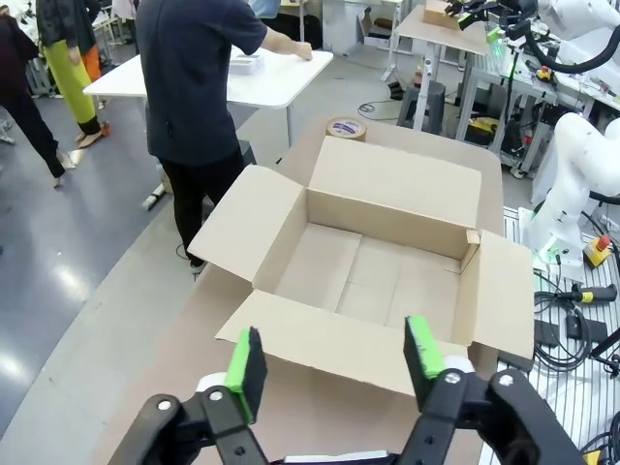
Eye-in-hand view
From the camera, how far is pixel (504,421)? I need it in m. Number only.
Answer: 0.091
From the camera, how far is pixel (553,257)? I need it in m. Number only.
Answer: 0.821
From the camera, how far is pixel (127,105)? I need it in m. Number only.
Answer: 3.030
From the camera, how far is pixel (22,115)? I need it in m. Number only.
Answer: 1.751
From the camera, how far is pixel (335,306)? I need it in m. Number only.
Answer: 0.633
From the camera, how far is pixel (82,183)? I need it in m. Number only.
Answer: 2.265
